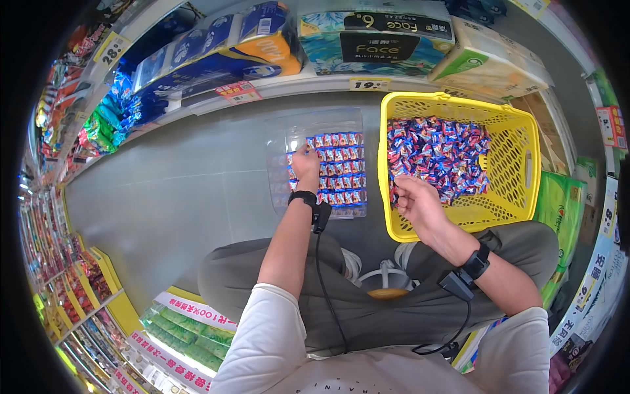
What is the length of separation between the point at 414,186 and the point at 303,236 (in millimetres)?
210

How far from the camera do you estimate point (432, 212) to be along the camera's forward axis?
0.934 ft

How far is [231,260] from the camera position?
298 millimetres

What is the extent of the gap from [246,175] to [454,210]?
26.28 inches

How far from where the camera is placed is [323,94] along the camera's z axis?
58.7 cm

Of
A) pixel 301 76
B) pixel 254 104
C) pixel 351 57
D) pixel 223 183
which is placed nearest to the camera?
pixel 351 57

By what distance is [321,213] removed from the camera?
1.446 feet

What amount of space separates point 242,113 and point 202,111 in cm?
15.3

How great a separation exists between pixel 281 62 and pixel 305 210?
32.6cm

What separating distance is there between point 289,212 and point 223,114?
1.668 ft

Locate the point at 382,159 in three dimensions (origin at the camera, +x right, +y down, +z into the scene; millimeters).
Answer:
(106, -86, 363)

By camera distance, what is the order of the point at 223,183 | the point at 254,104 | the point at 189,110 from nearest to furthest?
the point at 189,110
the point at 254,104
the point at 223,183

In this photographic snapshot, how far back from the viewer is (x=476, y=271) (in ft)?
0.756

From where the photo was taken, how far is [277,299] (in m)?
0.251

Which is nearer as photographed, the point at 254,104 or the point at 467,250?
the point at 467,250

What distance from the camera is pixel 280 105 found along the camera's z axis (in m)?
0.605

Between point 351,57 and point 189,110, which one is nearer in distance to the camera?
point 351,57

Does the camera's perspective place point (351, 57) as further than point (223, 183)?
No

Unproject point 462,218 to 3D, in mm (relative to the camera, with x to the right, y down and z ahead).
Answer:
(348, 35, 430)

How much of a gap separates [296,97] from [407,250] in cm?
60.8

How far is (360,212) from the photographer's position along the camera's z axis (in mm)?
630

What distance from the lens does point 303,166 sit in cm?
47.9

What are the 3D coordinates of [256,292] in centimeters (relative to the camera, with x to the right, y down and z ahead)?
(-10.0, 12.5, 25.9)
